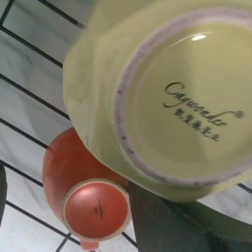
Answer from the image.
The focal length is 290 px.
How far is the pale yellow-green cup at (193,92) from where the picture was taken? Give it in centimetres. About 8.3 cm.
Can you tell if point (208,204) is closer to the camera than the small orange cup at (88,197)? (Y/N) N.
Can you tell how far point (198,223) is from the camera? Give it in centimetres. About 8.4 cm.
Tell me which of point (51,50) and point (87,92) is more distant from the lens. Point (51,50).
